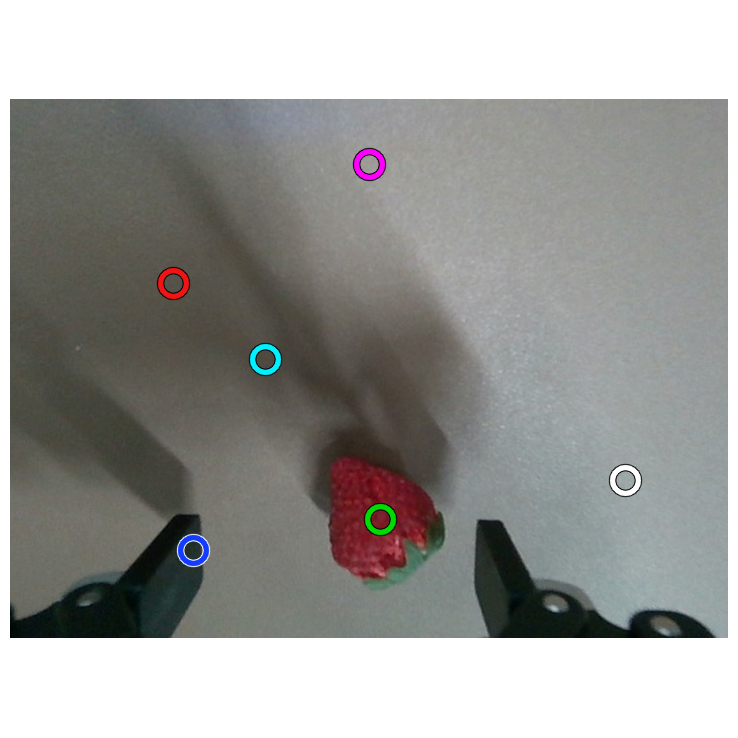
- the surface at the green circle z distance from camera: 0.142 metres.
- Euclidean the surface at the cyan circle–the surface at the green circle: 0.053 metres.
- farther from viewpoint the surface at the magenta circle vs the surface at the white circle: The surface at the white circle.
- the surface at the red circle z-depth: 0.133 metres.
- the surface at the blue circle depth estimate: 0.148 metres.
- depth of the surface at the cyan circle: 0.143 metres.
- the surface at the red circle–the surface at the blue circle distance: 0.074 metres.
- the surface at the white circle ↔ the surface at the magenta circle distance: 0.127 metres.
